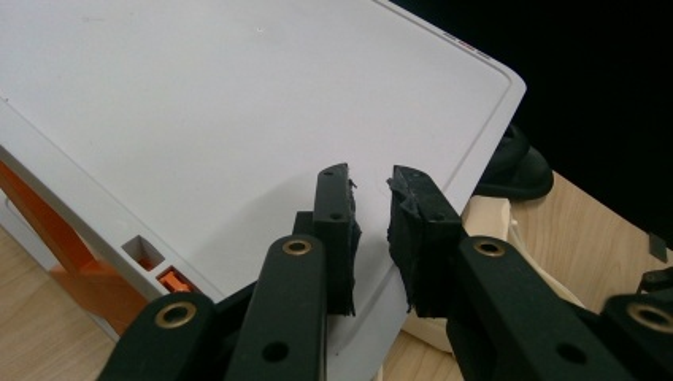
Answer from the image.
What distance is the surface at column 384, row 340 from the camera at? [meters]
0.088
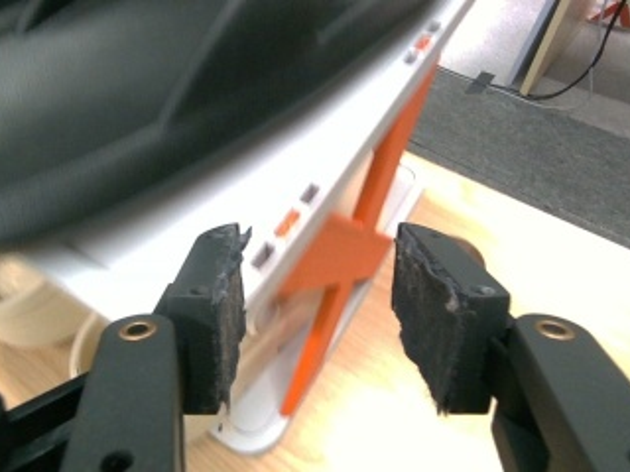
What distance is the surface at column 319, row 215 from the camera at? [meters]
0.135
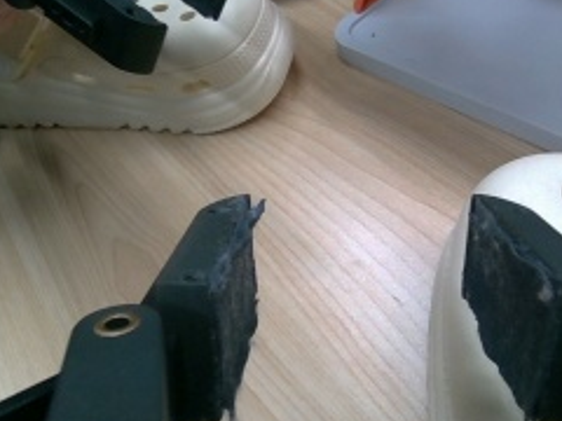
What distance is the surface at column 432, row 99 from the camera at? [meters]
0.276
